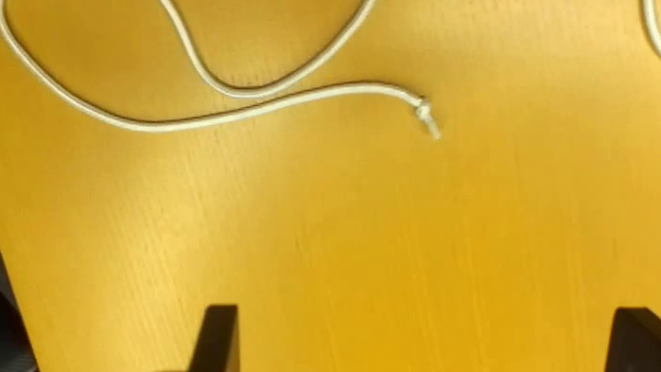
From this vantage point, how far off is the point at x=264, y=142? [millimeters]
468
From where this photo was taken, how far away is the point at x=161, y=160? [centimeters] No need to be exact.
47
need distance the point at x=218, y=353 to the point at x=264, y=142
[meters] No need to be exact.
0.35
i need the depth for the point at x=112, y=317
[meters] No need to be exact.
0.51
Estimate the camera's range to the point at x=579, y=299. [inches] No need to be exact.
20
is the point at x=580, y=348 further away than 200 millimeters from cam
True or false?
True
